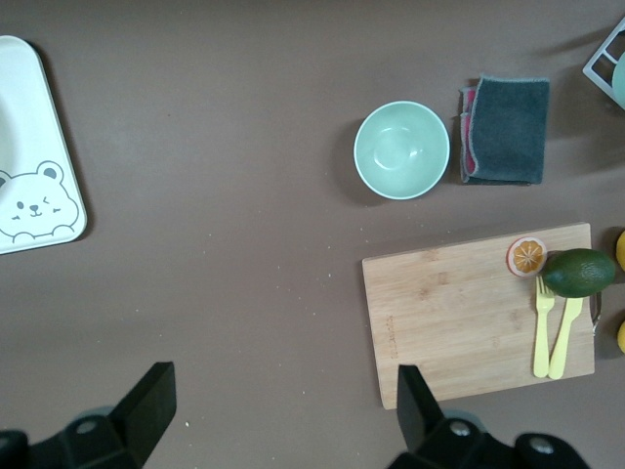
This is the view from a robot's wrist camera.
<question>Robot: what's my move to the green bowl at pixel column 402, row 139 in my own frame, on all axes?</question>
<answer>right by 5.2 inches, up by 5.8 inches and forward by 14.0 inches</answer>
